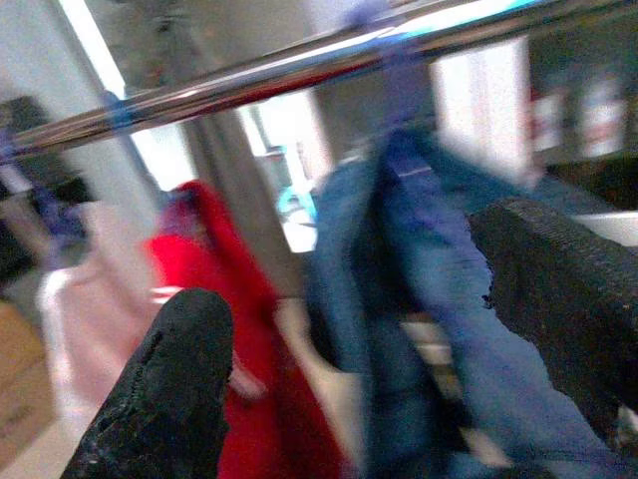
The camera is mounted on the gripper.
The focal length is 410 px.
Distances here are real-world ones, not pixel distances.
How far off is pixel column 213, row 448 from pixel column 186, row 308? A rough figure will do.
3 centimeters.
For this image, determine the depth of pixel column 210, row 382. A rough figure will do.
8 centimeters.
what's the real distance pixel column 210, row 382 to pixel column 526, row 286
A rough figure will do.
7 centimeters.
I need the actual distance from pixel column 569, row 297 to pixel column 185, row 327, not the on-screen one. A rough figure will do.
7 centimeters.
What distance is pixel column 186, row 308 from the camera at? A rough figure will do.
9 centimeters.
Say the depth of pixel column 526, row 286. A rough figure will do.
8 centimeters.
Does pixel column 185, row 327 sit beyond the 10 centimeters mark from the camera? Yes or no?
No.
